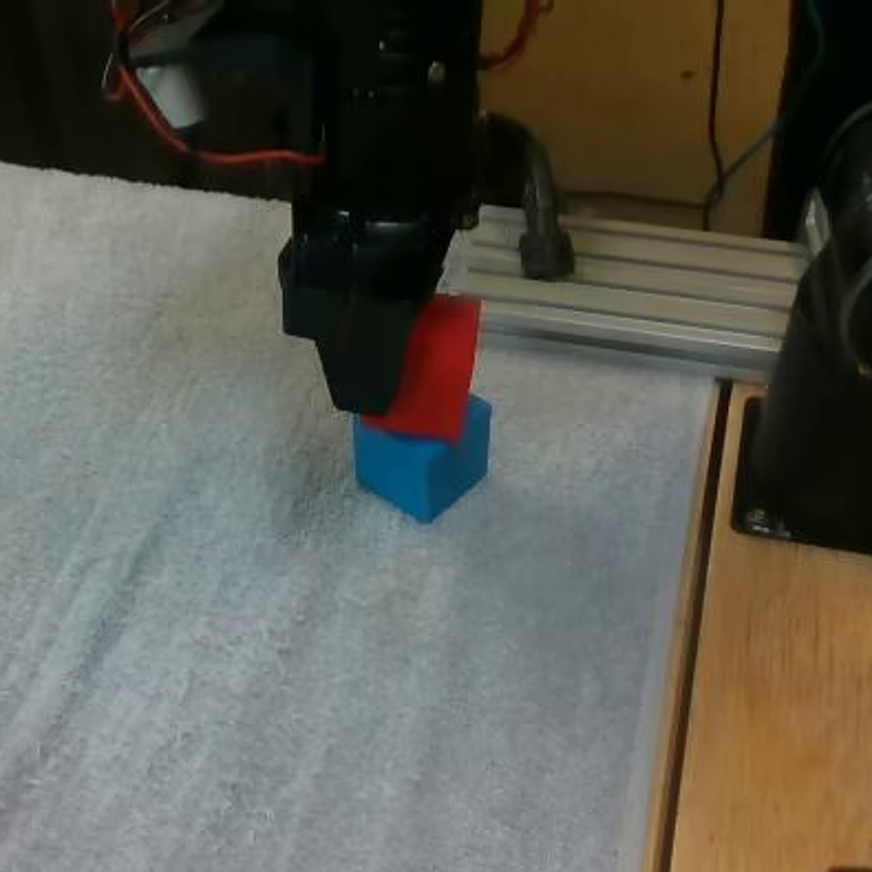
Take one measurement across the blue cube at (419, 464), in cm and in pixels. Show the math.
Real size ≈ 5.1 cm
Edge pixels: (358, 476), (486, 452)
Apparent size = √((486 − 358)² + (476 − 452)²) = 130 px
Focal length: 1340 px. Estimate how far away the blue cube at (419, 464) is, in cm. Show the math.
Distance = focal length × real size / apparent size = 1340 × 5.1 / 130 = 52.6 cm
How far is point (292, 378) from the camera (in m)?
0.59
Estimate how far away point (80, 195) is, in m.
0.68
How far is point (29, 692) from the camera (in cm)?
48.0
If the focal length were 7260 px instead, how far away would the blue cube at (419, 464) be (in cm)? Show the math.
Distance = focal length × real size / apparent size = 7260 × 5.1 / 130 = 284.8 cm
